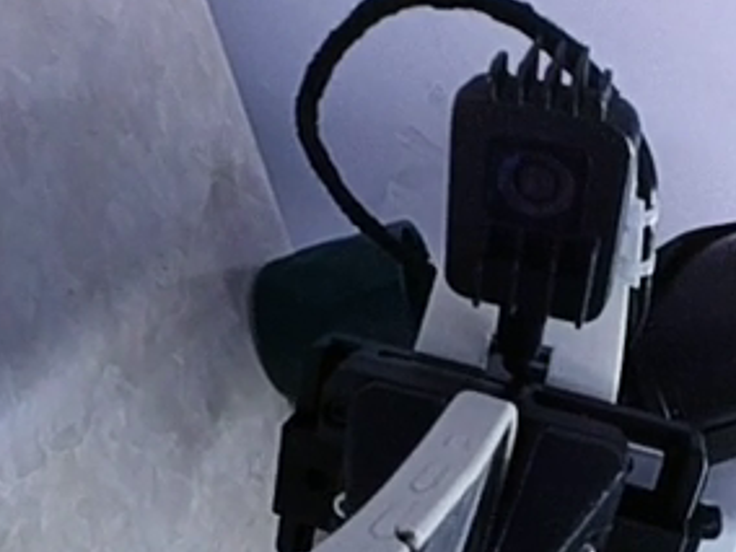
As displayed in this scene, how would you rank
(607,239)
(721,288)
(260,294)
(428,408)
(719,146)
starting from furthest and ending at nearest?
(719,146)
(260,294)
(721,288)
(428,408)
(607,239)

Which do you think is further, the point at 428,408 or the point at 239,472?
the point at 239,472

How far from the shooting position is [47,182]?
32.7 cm

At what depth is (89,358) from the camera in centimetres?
32.6

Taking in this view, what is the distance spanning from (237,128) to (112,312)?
0.208 metres

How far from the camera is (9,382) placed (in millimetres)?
279

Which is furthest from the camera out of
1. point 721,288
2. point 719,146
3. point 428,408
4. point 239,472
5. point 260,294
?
point 719,146

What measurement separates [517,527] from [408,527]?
0.064 meters

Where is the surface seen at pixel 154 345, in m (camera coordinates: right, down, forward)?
(-0.089, 0.029, 0.375)

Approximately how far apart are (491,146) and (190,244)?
0.284 m

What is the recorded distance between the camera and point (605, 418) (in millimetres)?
208

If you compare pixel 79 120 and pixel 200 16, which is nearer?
pixel 79 120

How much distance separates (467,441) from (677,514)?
0.284ft

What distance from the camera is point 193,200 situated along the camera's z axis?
44.6 centimetres

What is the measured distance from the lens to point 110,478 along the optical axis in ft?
1.052

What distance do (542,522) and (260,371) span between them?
314 millimetres

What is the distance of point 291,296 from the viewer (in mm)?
476

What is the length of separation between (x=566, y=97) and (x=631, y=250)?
46 mm

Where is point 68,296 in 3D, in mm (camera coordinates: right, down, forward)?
(-109, 6, 324)

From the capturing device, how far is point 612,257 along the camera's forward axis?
0.176m

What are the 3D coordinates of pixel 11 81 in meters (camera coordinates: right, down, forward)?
(-0.129, -0.075, 0.318)

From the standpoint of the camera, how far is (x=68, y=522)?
290 millimetres

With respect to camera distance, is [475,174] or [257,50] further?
[257,50]
